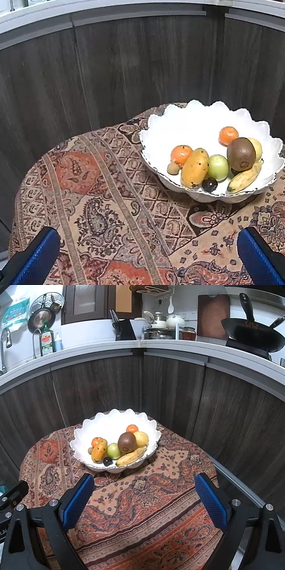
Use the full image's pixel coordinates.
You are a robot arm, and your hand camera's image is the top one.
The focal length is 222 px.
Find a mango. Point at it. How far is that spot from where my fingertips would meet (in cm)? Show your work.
Where the fingertips would meet: pixel (148, 223), depth ≈ 13.1 cm
Mango: pixel (194, 167), depth ≈ 36.7 cm
Forward = object depth − fingertip depth = 36.7 − 13.1 = 23.6 cm
Right of the fingertips ≈ 7.7 cm
Down from the fingertips ≈ -3.2 cm
Total distance = √(forward² + right² + down²) = √(23.6² + 7.7² + (-3.2)²) = 25.0 cm
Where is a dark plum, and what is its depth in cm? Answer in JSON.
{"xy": [209, 185], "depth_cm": 37.3}
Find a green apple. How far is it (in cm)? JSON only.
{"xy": [217, 167], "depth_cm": 38.0}
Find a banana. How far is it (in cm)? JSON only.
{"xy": [245, 176], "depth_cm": 36.2}
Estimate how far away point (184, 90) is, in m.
0.690
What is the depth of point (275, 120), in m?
0.549
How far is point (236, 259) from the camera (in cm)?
29.1
